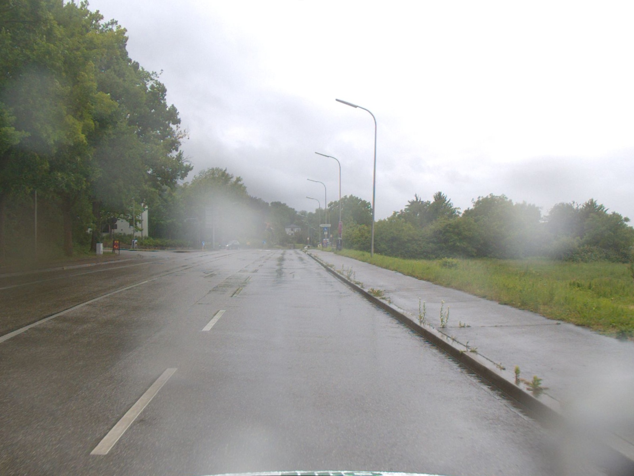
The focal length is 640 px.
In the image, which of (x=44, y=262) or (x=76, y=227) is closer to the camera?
(x=44, y=262)

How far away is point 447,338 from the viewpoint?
1031 centimetres

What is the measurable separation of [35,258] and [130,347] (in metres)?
31.1

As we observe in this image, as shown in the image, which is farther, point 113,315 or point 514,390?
point 113,315

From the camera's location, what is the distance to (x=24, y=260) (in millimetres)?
34315

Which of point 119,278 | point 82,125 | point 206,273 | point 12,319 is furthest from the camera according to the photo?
point 206,273

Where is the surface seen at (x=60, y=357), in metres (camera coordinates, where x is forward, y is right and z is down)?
(7.84, -3.17, 1.40)

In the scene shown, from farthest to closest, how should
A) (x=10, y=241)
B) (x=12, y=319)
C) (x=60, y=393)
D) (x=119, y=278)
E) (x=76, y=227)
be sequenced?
(x=76, y=227)
(x=10, y=241)
(x=119, y=278)
(x=12, y=319)
(x=60, y=393)

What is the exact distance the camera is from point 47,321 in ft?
36.6

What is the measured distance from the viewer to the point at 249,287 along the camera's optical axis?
19057 mm

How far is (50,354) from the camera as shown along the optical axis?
26.3 feet

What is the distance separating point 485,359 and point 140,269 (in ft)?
76.2

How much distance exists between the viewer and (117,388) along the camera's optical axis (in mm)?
6319

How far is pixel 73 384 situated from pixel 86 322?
4864 mm

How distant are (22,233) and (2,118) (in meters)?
25.5

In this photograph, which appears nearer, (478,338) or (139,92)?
(478,338)

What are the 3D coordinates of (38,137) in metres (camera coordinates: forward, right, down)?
(24.27, -10.72, -3.67)

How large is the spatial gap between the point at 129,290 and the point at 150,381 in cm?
1127

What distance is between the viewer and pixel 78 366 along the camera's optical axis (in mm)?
7284

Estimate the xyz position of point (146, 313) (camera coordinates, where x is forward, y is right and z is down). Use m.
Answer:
(12.56, -3.37, 1.42)

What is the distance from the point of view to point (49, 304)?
45.3 feet

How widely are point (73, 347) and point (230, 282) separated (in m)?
12.2

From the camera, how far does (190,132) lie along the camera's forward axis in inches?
2216
